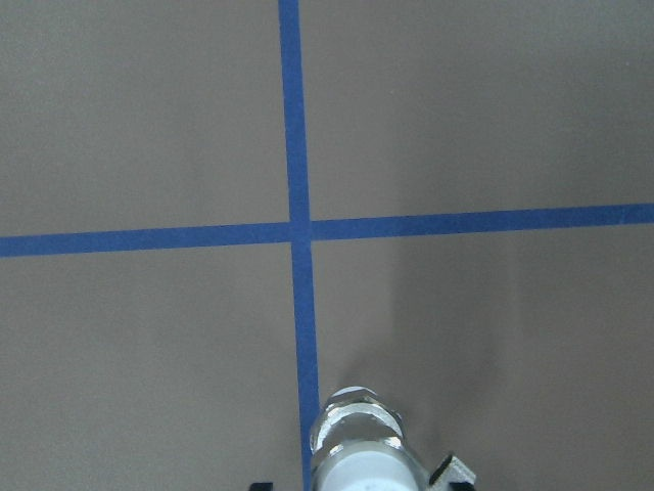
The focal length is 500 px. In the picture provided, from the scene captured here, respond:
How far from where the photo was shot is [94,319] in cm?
24.9

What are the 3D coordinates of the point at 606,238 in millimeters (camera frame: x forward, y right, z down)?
(260, 124, -2)

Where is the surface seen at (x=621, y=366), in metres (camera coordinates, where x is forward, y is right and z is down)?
(0.258, 0.131, 0.064)

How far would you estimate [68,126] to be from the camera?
0.823ft

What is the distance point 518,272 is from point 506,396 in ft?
0.21

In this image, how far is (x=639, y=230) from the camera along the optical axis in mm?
261

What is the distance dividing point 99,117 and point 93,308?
97mm

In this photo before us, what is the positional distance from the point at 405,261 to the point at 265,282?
0.235 ft

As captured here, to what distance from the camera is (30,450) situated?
248mm

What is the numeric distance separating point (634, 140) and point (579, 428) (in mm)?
153

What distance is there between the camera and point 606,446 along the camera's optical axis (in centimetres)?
25.8

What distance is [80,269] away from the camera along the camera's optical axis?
250mm

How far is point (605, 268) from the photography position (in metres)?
0.26

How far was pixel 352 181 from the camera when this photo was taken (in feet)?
0.83

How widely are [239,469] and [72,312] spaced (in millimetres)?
115

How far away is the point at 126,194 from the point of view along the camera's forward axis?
0.25 metres

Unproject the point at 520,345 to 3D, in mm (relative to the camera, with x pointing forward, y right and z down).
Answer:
(257, 78, 53)

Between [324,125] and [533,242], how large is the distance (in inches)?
4.86
